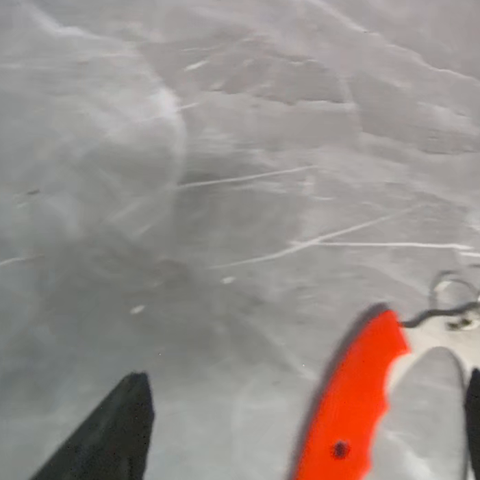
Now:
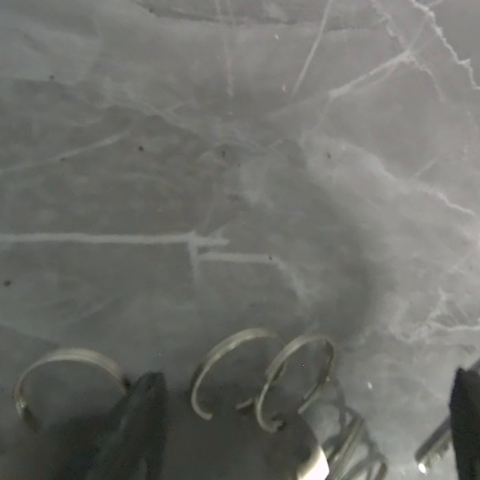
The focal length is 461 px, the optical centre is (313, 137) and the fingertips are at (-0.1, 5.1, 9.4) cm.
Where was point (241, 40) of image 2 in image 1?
[458, 160]
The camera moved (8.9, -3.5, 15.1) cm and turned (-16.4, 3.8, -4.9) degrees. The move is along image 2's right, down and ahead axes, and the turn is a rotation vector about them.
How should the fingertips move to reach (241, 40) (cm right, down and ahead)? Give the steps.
Match in image 1: (458, 160)
Lens distortion: small
Without the rotation = (458, 160) rotated by (16.4, -3.8, 4.9) degrees = (431, 38)
Shift in x = 431 − 241 = 190 px
Pixels from centre = 431 − 313 = 118 px
Depth = (focal length × move right − pixels from centre × move ahead) / shift = (461 × 8.9 − 118 × 15.1) / 190 = (4102.9 − 1781.8) / 190 = 2321.1 / 190 = 12.2 cm
Right of the camera ≈ -1.9 cm
Down from the camera ≈ -2.4 cm
Offset = (right, down, depth) − fingertips = (-1.9, -2.4, 12.2) − (-0.1, 5.1, 9.4) = (-1.8, -7.5, 2.8) cm
If I closed now, would that point be between the fingertips? no
